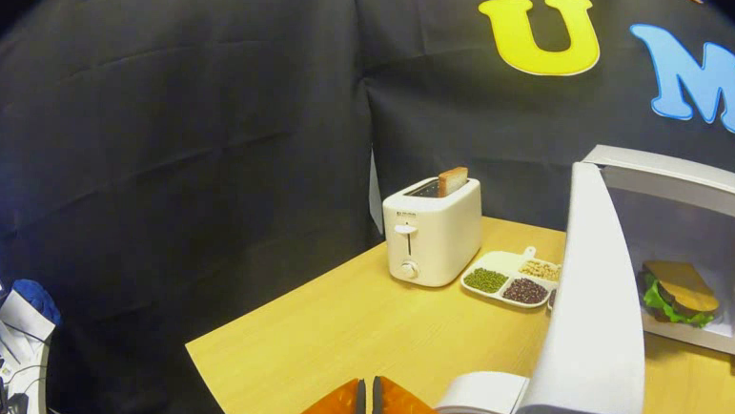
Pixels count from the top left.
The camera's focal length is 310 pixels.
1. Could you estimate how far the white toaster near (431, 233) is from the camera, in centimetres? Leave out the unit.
45.4
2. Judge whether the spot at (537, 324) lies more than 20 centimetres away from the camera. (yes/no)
yes
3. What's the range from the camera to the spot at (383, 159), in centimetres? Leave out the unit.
105.8
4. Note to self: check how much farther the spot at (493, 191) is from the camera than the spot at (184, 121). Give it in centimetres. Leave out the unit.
18.6
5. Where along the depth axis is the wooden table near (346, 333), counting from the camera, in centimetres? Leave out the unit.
40.6
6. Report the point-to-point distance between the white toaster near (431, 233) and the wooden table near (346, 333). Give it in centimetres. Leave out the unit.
20.9
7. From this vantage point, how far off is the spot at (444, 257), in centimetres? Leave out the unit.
47.1
